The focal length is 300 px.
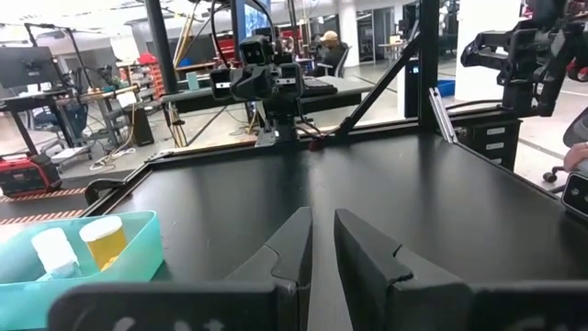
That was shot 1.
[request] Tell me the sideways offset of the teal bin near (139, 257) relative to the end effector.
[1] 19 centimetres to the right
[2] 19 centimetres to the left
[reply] 2
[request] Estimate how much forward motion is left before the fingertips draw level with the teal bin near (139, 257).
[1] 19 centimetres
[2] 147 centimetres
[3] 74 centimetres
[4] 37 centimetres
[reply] 1
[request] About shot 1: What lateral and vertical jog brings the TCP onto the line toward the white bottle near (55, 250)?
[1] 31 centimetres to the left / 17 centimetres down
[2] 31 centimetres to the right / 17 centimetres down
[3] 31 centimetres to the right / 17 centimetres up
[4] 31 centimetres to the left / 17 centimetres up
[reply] 1
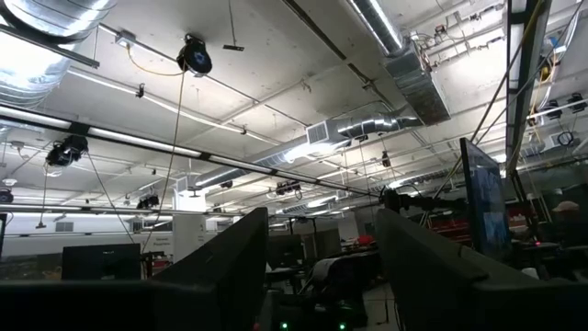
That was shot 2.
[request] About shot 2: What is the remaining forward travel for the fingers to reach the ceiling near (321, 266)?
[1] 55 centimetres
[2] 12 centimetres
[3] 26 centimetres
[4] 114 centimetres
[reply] 3
